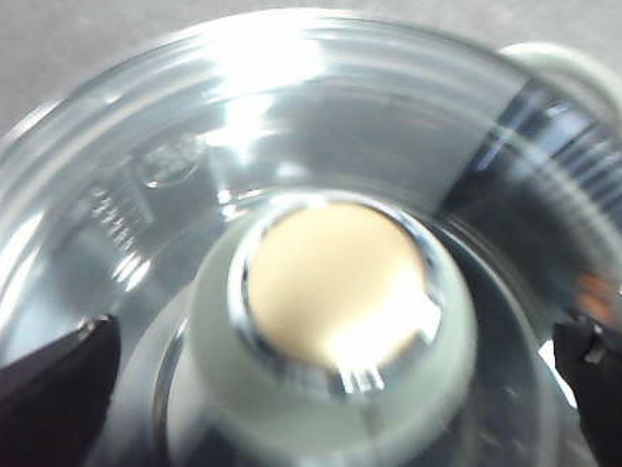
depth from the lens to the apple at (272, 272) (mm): Can't see any apple
